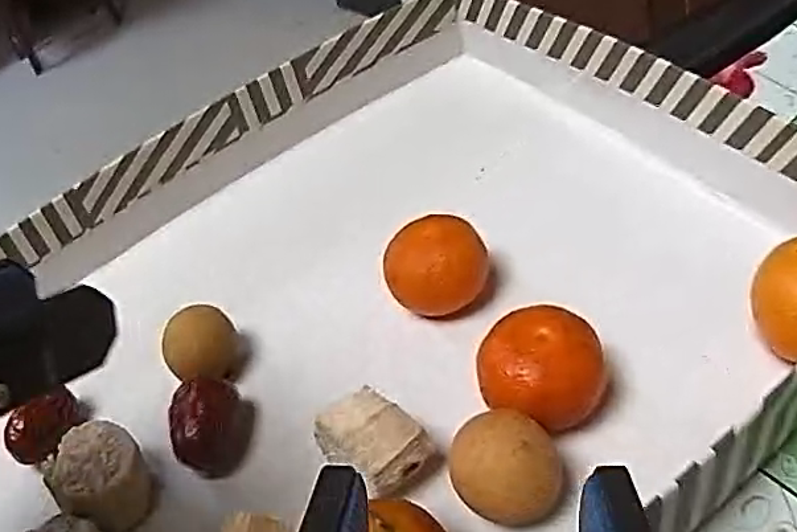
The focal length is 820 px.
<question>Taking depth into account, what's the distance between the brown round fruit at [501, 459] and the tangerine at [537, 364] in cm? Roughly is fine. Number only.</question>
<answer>3</answer>
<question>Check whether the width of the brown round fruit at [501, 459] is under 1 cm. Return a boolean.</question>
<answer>False</answer>
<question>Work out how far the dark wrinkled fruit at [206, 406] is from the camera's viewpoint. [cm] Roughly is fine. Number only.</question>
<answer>22</answer>
